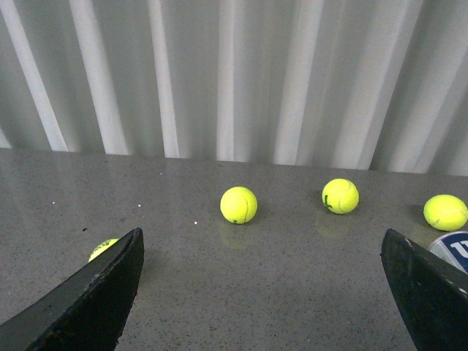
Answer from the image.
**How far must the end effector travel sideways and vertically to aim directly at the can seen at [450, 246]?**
right: 9.3 inches, down: 6.3 inches

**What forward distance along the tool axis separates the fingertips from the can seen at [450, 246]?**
about 6.6 inches

